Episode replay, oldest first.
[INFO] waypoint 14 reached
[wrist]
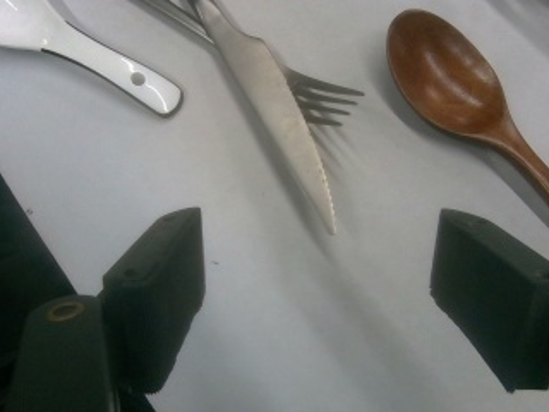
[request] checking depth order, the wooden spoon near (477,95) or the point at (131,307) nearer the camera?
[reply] The point at (131,307).
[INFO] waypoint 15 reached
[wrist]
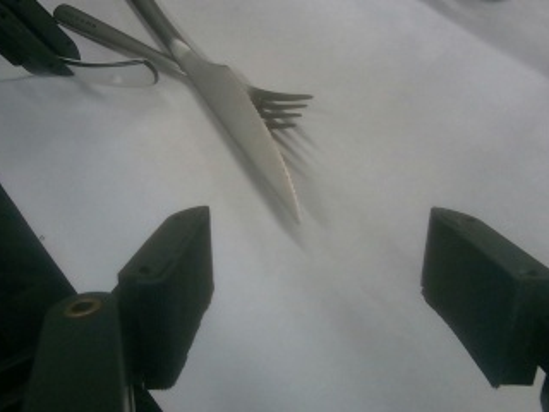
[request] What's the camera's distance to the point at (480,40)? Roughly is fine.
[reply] ~19 centimetres.
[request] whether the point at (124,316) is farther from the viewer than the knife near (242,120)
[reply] Nope.
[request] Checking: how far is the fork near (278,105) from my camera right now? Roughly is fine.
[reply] ~20 centimetres.
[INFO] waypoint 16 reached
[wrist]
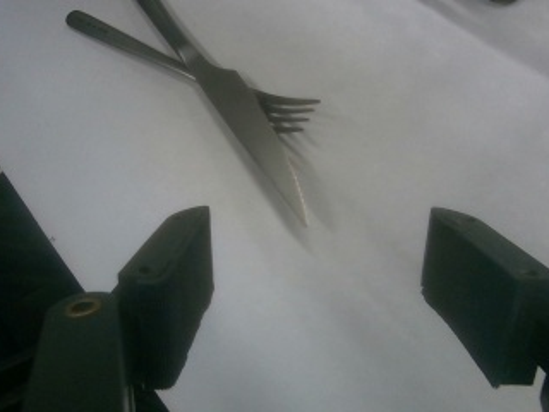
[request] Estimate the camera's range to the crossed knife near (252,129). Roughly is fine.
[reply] ~19 centimetres.
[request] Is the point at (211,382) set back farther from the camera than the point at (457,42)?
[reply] Nope.
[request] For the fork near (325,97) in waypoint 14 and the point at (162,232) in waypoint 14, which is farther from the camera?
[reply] The fork near (325,97) in waypoint 14.
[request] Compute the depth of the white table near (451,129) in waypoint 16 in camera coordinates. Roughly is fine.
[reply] ~18 centimetres.
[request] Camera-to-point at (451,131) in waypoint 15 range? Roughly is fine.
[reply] ~18 centimetres.
